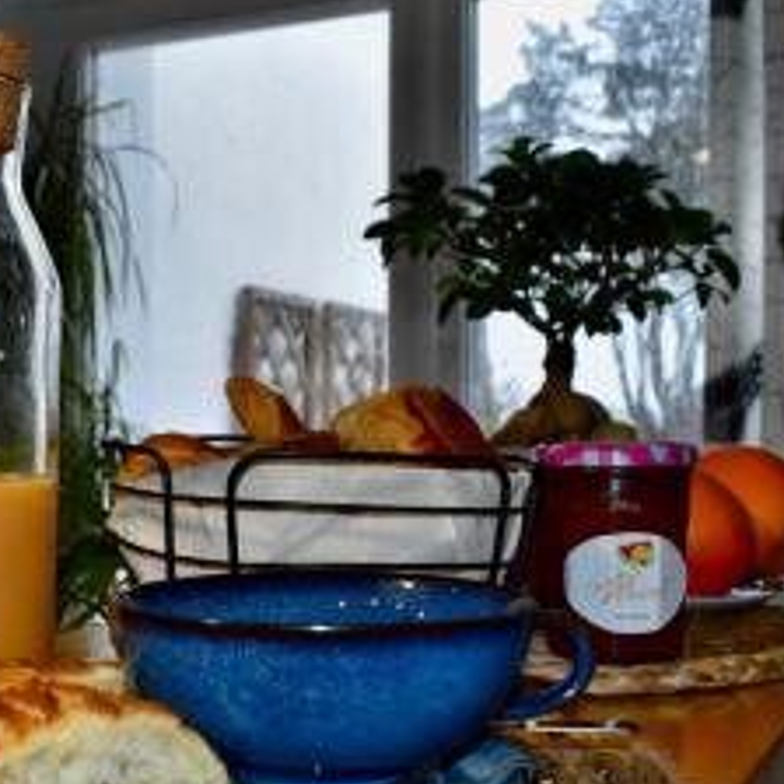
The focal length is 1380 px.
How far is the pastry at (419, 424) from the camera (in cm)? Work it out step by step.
Edge pixels: (329, 430), (486, 436)
Real size ~ 8.4 cm
Apparent size = sqrt((486 - 329)**2 + (436 - 430)**2) = 157 px
Distance = focal length * real size / apparent size = 1380 * 8.4 / 157 = 73.8 cm
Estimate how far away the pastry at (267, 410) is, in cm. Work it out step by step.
Edge pixels: (234, 375), (281, 443)
Real size ~ 4.9 cm
Apparent size = sqrt((281 - 234)**2 + (443 - 375)**2) = 83 px
Distance = focal length * real size / apparent size = 1380 * 4.9 / 83 = 81.5 cm
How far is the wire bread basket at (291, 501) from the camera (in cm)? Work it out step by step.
Edge pixels: (107, 509), (528, 509)
Real size ~ 19.6 cm
Apparent size = 528 - 107 = 421 px
Distance = focal length * real size / apparent size = 1380 * 19.6 / 421 = 64.2 cm
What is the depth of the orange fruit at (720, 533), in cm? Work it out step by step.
Edge pixels: (698, 467), (698, 598)
Real size ~ 8.2 cm
Apparent size = 598 - 467 = 131 px
Distance = focal length * real size / apparent size = 1380 * 8.2 / 131 = 86.4 cm
